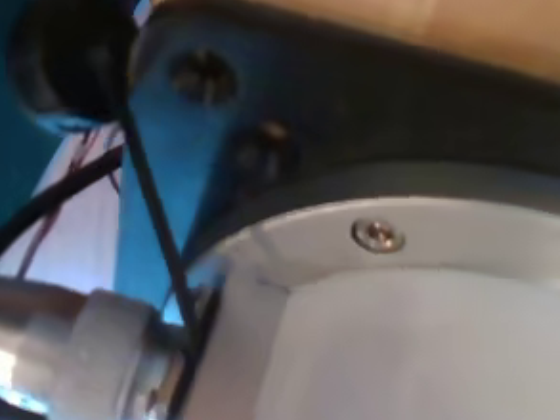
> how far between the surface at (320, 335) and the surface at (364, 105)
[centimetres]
3.6 centimetres.
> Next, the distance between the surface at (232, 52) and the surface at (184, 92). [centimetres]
1.3 centimetres.
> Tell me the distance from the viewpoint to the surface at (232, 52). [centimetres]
17.8 centimetres.
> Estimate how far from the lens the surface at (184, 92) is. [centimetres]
18.7 centimetres.
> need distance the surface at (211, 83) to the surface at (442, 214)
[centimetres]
4.1 centimetres.
